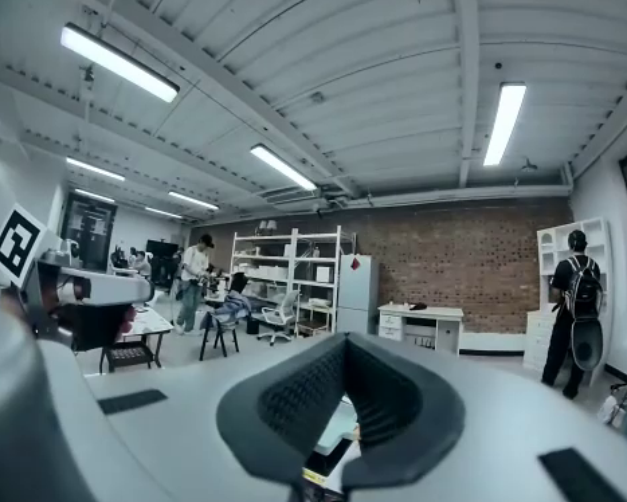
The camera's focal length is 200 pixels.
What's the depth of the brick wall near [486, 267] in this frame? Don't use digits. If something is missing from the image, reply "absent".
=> two hundred fifty-two centimetres
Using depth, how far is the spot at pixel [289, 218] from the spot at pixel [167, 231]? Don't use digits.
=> four hundred ninety-seven centimetres
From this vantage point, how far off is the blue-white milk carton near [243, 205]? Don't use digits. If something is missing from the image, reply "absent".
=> absent
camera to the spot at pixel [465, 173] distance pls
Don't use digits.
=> two hundred thirty-one centimetres
